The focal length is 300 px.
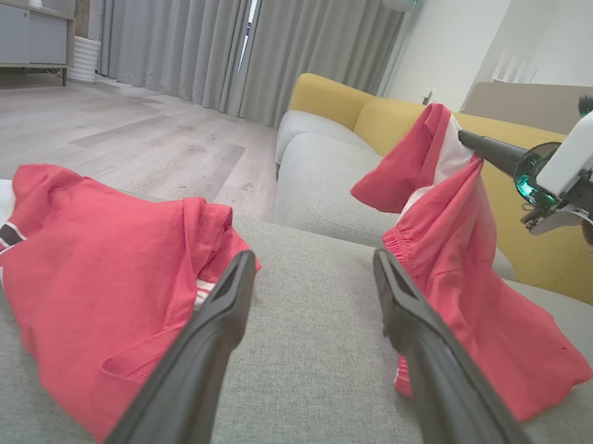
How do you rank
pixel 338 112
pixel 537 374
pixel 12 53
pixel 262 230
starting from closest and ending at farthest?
pixel 537 374
pixel 262 230
pixel 12 53
pixel 338 112

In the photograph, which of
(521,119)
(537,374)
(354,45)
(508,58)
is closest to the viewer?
(537,374)

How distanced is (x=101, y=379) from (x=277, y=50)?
11.882 ft

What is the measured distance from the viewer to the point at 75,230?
207 millimetres

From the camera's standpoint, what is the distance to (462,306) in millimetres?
272

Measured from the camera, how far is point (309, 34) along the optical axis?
318.0 centimetres

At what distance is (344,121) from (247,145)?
2.978ft

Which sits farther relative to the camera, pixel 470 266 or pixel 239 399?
pixel 470 266

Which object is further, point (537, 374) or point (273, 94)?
point (273, 94)

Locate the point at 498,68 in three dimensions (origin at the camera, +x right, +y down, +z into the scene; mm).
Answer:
(1118, -856, 1617)

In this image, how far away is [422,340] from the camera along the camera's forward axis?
0.07 metres

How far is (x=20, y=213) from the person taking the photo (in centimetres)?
23.9

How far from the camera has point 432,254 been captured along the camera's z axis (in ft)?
0.85

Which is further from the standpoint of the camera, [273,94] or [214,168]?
[273,94]

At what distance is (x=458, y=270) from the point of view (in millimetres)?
258

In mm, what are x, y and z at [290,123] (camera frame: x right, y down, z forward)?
(-39, -645, 2003)

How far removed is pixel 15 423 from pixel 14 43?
2.53 metres

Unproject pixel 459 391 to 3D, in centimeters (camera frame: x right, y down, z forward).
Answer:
(3.2, 3.3, 5.5)

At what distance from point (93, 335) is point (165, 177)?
4.448ft

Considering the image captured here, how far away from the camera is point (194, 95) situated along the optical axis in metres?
3.35

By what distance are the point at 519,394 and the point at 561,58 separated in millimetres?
1907

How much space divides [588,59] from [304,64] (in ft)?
8.37

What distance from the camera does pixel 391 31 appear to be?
10.467 feet
